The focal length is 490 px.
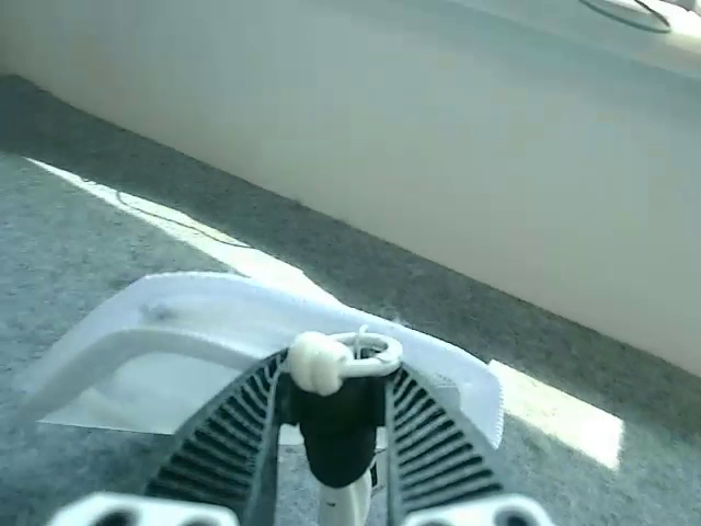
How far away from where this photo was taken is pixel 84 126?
61.0 centimetres

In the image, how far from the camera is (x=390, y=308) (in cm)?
46.0

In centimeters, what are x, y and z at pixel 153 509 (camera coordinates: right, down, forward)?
(-3.0, 3.5, 7.0)

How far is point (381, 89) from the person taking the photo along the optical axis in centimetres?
47.5

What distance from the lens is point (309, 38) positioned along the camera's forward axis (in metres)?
0.477

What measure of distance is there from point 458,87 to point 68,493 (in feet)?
1.363

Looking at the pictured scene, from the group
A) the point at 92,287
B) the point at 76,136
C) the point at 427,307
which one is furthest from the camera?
the point at 76,136

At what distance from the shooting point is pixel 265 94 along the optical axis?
0.528 m

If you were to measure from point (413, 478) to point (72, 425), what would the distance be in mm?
268

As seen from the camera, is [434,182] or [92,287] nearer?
[92,287]

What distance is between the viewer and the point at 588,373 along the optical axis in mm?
448

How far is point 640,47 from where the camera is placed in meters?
0.374

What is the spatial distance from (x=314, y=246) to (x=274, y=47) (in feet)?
0.664

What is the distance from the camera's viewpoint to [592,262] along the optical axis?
0.475 m

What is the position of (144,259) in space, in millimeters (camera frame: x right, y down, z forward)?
(-196, -4, 441)

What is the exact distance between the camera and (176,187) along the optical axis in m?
0.545

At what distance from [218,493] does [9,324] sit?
35.8 centimetres

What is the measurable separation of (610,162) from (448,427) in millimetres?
400

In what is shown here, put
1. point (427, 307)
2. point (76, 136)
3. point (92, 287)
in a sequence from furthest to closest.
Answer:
point (76, 136)
point (427, 307)
point (92, 287)

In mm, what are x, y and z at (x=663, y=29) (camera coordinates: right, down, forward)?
(219, -172, 360)

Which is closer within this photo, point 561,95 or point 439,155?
point 561,95

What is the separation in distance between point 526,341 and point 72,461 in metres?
0.370
